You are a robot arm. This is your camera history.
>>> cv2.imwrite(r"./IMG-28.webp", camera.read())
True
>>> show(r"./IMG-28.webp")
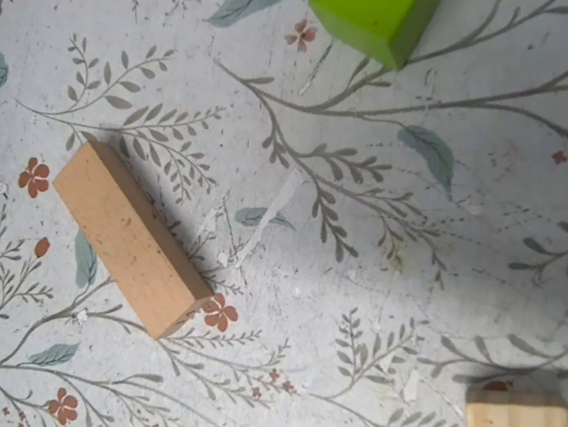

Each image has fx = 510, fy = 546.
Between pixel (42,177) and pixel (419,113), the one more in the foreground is pixel (419,113).
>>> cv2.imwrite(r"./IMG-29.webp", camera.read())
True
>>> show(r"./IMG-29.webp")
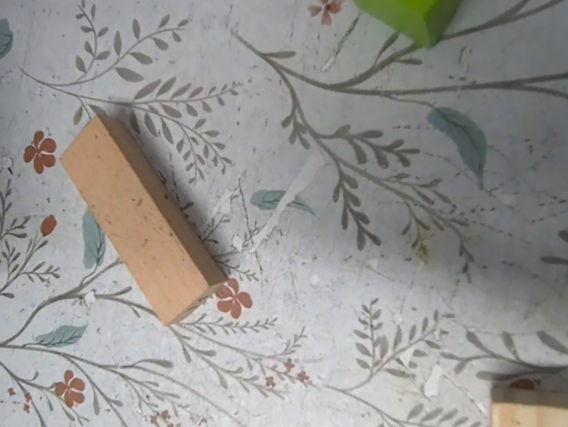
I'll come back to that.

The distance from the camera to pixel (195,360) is 7.7 inches.
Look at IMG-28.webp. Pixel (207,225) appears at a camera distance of 7.9 inches.
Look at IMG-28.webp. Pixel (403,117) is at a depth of 6.9 inches.
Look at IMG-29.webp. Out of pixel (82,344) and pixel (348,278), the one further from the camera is pixel (82,344).
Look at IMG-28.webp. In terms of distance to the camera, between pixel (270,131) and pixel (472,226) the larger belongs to pixel (270,131).
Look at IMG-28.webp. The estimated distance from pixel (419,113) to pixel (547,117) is 1.6 inches.
